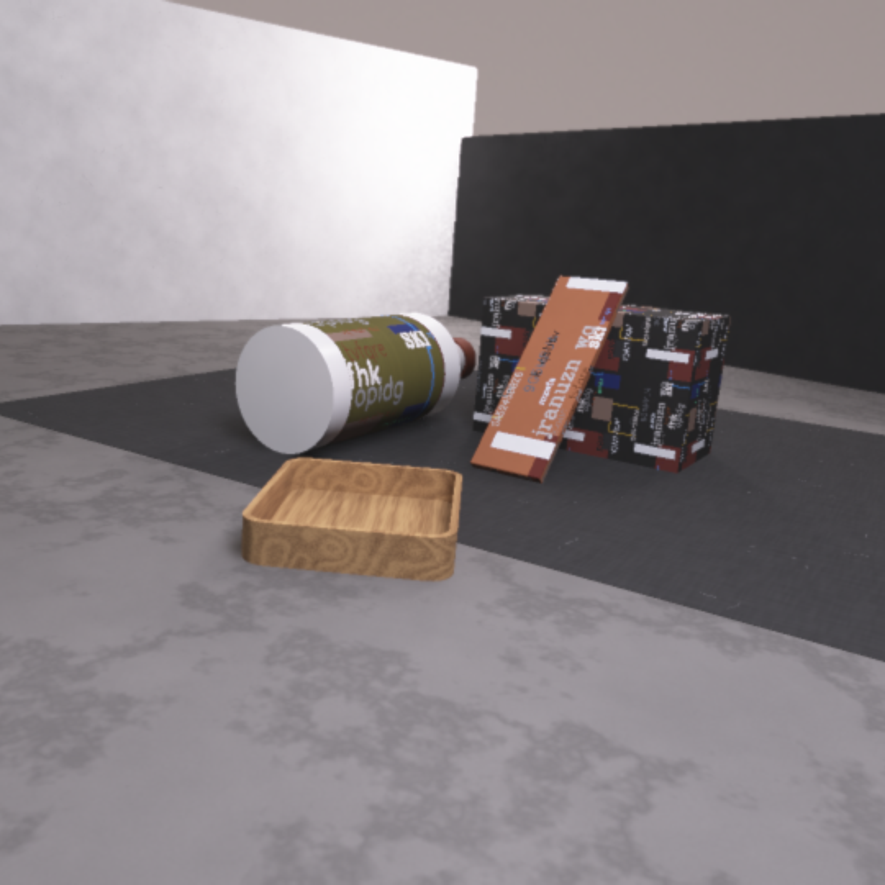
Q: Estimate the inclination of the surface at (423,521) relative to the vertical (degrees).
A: approximately 90 deg
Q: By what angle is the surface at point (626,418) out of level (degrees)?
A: approximately 90 deg
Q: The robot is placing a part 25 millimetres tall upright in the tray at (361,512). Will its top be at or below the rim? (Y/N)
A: N
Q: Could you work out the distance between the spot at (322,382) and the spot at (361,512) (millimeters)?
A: approximately 98 millimetres
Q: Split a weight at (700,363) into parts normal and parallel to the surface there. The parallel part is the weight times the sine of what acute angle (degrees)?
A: approximately 89 deg
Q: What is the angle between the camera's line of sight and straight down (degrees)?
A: approximately 76 deg
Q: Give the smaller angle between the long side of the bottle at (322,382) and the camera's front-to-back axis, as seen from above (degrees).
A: approximately 30 deg
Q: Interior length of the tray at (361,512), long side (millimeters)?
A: approximately 85 millimetres
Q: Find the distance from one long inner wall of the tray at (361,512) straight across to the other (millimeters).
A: approximately 74 millimetres
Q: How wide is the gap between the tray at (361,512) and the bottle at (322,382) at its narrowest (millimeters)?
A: approximately 51 millimetres
